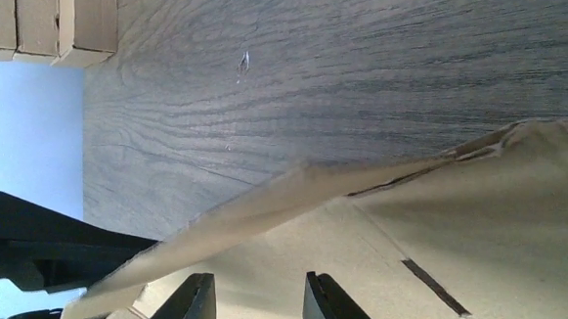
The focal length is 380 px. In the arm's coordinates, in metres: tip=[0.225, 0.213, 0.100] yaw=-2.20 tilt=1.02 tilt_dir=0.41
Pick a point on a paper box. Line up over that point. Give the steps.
Paper box: pixel (464, 223)
Going straight down, the gripper lands at: (437, 250)
Gap right in the picture ≈ 0.010 m
Gap up in the picture ≈ 0.011 m
Picture right, in the arm's axes = (cos(yaw), sin(yaw)) = (cos(-2.20), sin(-2.20)) = (-0.589, -0.808)
Picture up, in the arm's axes = (-sin(yaw), cos(yaw)) = (0.808, -0.589)
Move = gap right * picture right + gap up * picture up = 0.010 * (-0.589, -0.808) + 0.011 * (0.808, -0.589) = (0.003, -0.015) m
Goal = tip + move = (0.225, 0.213) + (0.003, -0.015) = (0.228, 0.198) m
Length of the move = sqrt(0.003^2 + (-0.015)^2) = 0.015 m
Lined up before the move (within 0.02 m)? 0.015 < 0.02, so yes
